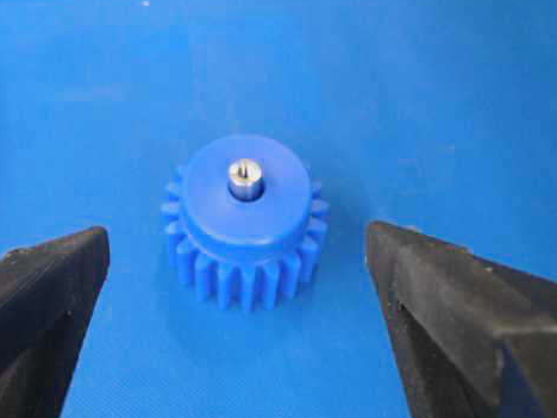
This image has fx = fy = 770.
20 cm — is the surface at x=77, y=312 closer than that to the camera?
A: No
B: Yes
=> B
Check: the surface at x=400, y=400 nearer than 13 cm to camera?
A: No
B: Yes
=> A
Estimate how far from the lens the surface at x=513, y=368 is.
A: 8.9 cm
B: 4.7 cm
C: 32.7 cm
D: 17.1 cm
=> A
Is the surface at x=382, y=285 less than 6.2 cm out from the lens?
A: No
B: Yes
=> A
